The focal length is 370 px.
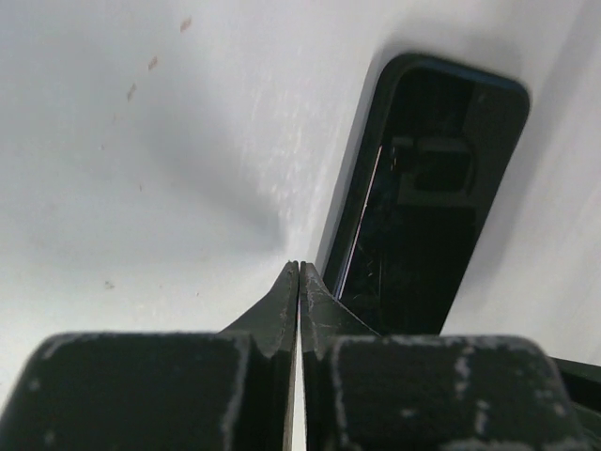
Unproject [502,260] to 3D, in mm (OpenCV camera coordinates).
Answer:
(122, 22, 223)

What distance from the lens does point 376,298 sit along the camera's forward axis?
0.605 ft

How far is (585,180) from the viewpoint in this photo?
0.218 metres

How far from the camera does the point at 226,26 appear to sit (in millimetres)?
117

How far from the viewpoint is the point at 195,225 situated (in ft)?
0.466

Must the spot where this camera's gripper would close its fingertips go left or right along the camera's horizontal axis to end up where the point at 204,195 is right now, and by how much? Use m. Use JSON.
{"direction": "left", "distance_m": 0.036}

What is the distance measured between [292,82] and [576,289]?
269 mm

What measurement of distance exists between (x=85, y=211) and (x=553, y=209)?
24.5 centimetres

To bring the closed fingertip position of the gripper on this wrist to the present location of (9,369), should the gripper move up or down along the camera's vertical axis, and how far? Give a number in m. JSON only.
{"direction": "down", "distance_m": 0.038}

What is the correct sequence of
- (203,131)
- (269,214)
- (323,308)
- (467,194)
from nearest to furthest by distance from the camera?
(323,308) < (203,131) < (269,214) < (467,194)

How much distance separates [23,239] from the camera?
12.2 cm

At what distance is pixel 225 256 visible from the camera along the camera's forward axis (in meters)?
0.153

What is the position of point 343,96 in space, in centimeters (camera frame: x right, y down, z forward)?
(1.5, -5.0, 14.2)

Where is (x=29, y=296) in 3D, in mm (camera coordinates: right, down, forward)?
(-99, 26, 130)

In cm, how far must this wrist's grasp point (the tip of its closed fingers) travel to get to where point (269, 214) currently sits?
2.5

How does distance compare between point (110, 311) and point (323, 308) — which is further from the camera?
point (110, 311)

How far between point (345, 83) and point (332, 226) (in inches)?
2.41

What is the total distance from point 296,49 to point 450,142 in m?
0.079

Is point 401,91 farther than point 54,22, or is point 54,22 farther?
point 401,91

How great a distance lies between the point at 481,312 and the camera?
0.239 metres

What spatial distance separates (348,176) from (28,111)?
0.114 meters

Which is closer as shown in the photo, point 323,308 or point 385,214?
point 323,308

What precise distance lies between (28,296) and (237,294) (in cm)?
7.7

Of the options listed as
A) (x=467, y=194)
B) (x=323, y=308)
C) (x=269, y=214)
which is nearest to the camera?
(x=323, y=308)

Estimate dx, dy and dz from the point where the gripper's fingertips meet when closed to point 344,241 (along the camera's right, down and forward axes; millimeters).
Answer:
(20, -10, 16)

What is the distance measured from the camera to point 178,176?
5.19 inches

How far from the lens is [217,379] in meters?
0.031
